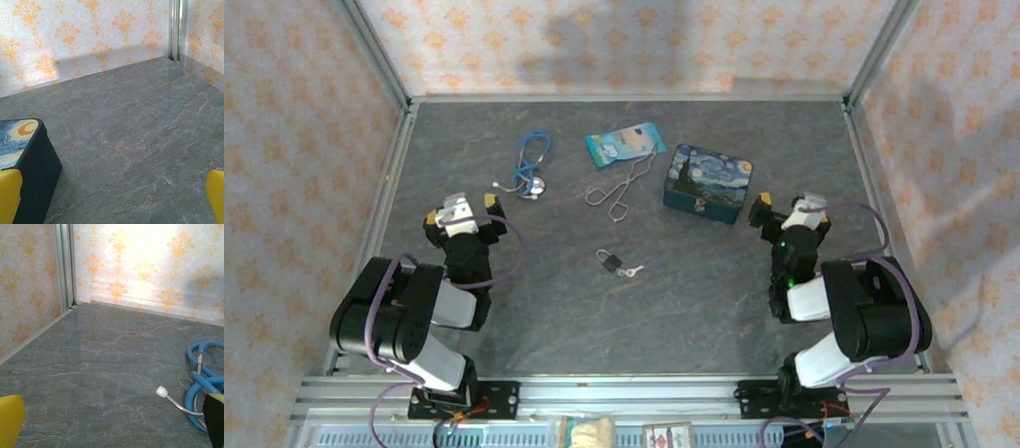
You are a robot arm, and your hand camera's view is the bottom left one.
<question>How far is the fingertip position from the blue tubed stethoscope located at column 212, row 383? Use cm. Round it.</question>
<answer>18 cm</answer>
